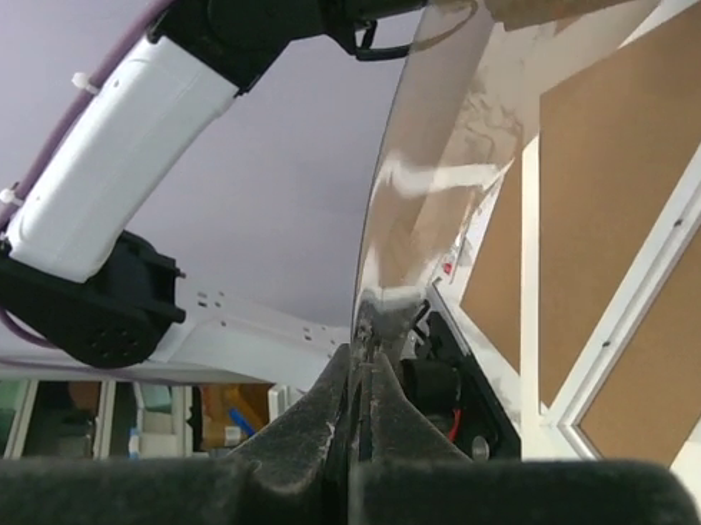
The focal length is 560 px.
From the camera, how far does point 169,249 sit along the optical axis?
2.588ft

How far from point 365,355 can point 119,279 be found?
0.33 m

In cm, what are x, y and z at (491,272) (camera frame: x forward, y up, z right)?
(58.8, -1.1, 15.0)

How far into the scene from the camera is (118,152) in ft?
1.12

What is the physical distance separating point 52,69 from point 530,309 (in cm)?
55.4

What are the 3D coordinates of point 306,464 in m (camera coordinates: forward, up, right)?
(0.075, -0.027, -0.006)

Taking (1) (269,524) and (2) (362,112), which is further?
(2) (362,112)

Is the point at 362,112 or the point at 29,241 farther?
the point at 362,112

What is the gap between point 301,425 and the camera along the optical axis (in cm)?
9.3

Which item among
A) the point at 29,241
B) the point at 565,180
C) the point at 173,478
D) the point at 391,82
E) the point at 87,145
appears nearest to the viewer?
the point at 173,478

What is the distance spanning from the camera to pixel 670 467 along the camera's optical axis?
0.36 m

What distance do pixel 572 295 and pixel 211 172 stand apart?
0.47 metres

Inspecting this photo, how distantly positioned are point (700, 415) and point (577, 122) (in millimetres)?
265

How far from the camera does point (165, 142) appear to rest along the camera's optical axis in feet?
1.12

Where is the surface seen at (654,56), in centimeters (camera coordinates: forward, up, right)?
(41.3, 15.6, 23.0)

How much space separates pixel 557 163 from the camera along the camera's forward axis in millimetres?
506

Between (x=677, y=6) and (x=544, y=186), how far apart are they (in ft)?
0.58

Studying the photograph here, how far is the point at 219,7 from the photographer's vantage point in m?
0.29

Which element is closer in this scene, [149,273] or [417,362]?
[149,273]

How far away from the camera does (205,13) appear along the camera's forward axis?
294 millimetres

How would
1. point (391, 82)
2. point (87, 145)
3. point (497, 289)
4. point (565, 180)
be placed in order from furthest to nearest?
point (391, 82) → point (497, 289) → point (565, 180) → point (87, 145)

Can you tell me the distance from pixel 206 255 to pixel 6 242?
1.437 ft

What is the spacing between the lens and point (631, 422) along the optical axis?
39.9 centimetres
